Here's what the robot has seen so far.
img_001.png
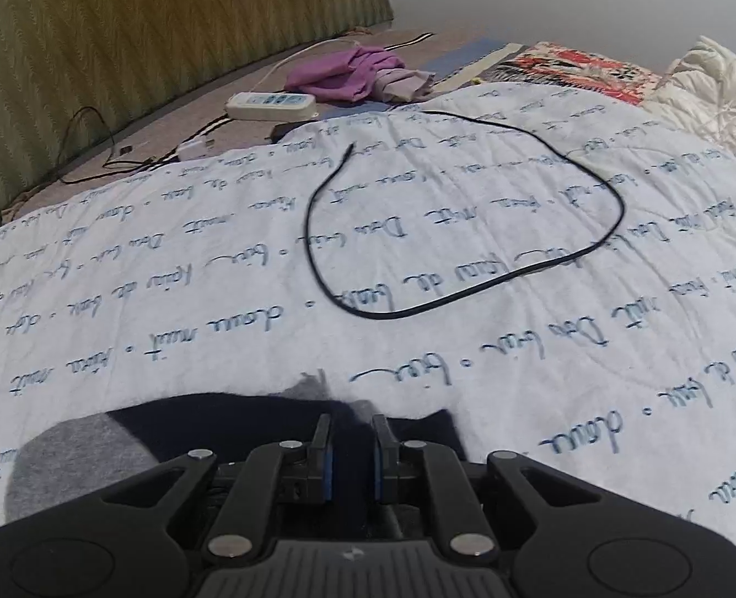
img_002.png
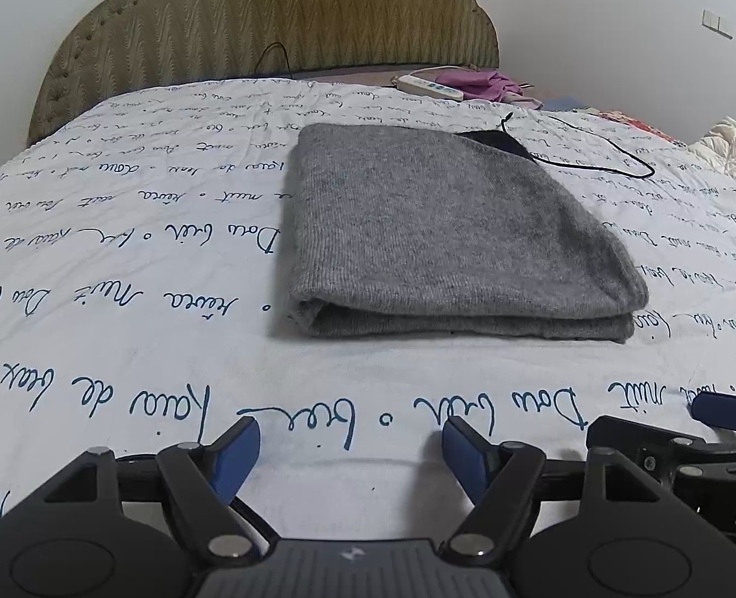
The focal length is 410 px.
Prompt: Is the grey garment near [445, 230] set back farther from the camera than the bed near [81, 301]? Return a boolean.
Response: true

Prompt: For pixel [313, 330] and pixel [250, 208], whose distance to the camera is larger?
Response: pixel [250, 208]

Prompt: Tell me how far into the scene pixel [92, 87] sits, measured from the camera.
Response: 0.677 metres

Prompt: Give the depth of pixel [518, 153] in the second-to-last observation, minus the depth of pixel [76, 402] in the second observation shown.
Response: 0.241 metres

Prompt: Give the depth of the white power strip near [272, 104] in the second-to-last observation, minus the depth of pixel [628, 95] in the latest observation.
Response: -0.898 metres

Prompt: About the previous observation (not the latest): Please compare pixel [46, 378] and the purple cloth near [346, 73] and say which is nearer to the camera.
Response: pixel [46, 378]

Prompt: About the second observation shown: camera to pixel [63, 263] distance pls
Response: 0.220 metres

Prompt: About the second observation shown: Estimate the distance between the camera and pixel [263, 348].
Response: 0.186 metres

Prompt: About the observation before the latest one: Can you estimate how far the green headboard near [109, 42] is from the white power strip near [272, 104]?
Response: 0.486 metres

